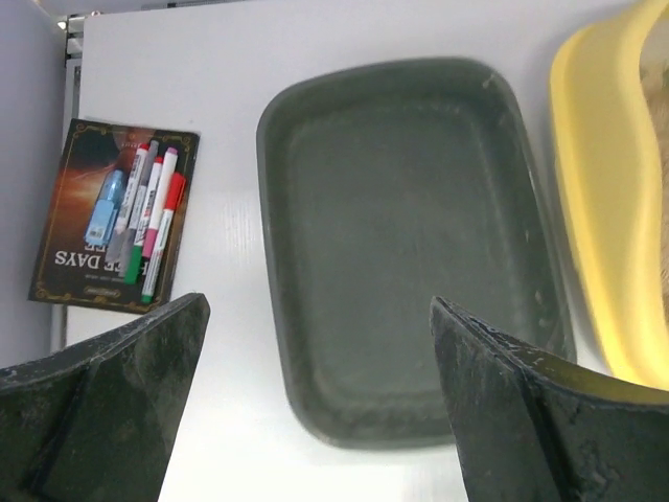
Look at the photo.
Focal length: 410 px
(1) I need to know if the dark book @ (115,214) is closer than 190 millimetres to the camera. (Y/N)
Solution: N.
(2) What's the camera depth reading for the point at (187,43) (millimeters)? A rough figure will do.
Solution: Around 494 millimetres.
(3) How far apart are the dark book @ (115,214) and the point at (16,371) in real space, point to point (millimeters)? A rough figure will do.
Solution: Around 413 millimetres.
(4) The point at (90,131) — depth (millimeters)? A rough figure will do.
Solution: Around 466 millimetres.
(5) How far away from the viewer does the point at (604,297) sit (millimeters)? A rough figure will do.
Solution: Around 321 millimetres.
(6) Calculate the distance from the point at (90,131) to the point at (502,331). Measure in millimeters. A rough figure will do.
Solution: Around 503 millimetres.
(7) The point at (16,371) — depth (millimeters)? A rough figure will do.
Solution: Around 76 millimetres.
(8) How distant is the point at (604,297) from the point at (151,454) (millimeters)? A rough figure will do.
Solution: Around 346 millimetres.
